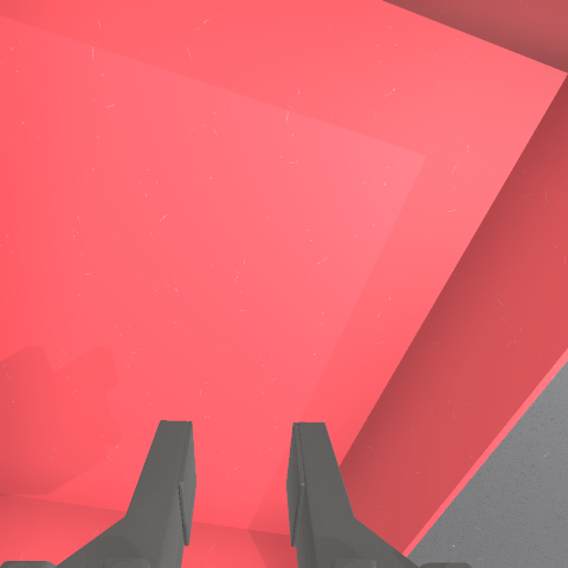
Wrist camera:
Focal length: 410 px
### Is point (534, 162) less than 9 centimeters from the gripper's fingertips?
No

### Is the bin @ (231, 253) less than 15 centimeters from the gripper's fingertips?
Yes

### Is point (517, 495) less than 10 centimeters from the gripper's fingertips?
No

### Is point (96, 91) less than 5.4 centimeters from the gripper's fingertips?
No

